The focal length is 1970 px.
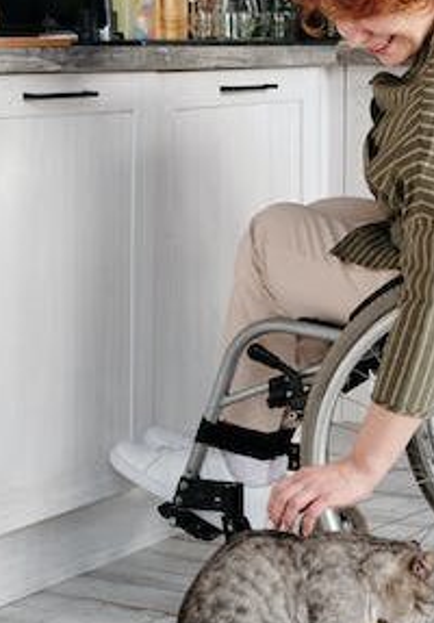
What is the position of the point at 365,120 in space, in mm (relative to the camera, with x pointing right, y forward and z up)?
(304, 4013, 390)

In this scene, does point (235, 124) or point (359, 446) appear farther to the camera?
point (235, 124)

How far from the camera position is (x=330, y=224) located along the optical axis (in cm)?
296

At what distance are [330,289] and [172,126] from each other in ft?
2.07

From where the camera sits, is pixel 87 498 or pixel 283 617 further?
pixel 87 498

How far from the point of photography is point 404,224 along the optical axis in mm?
2597

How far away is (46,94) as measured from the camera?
310 cm

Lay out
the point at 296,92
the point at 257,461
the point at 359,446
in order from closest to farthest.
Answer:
the point at 359,446
the point at 257,461
the point at 296,92

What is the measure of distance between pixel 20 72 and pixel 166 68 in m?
0.40

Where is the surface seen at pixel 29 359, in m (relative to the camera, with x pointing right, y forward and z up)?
(-0.30, 3.15, -0.07)

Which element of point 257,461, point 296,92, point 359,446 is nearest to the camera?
point 359,446

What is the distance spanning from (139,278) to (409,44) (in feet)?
2.75

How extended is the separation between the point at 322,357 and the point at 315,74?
3.46 ft

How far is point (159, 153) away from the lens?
11.2ft

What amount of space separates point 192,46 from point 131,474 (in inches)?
30.0

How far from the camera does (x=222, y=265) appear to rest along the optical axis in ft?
11.9

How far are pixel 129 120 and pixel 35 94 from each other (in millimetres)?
277

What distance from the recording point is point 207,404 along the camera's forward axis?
3.35 m

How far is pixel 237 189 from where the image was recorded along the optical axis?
3662mm

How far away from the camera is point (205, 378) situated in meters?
3.61

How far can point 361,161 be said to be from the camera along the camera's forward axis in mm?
4039

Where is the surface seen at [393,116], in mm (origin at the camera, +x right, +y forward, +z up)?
(244, 2711, 269)

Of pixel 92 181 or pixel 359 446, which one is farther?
pixel 92 181
